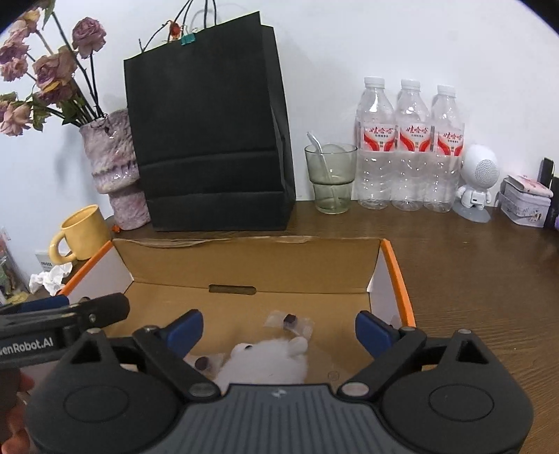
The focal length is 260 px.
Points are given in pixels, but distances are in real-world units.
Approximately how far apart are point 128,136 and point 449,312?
22.00 inches

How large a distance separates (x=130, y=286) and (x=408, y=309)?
13.32 inches

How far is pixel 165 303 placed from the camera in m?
0.291

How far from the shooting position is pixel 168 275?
30.6 centimetres

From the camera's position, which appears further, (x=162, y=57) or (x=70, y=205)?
(x=70, y=205)

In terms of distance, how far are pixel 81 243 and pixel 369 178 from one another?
53.4cm

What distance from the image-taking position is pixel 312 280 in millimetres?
271

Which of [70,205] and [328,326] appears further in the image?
[70,205]

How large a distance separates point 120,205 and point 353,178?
444mm

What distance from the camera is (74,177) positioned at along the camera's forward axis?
55.3 centimetres

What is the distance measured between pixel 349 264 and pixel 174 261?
19.7cm

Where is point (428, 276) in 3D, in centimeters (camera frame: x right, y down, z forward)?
(18.1, 3.0, 28.1)

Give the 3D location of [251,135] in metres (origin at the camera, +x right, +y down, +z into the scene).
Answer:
(-0.040, -0.158, 0.328)

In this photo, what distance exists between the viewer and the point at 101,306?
0.430 feet

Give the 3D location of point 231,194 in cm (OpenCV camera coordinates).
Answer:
(-7.6, -8.7, 38.7)

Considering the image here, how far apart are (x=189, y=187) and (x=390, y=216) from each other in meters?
0.336

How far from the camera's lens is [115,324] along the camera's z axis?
0.861 feet

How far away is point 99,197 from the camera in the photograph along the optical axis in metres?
0.576

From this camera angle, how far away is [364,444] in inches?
1.49

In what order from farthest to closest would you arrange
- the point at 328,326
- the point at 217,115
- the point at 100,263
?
1. the point at 217,115
2. the point at 100,263
3. the point at 328,326

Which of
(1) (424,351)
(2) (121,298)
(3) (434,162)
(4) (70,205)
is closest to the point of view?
(1) (424,351)

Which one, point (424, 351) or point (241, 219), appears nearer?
point (424, 351)

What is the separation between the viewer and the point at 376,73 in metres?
0.338
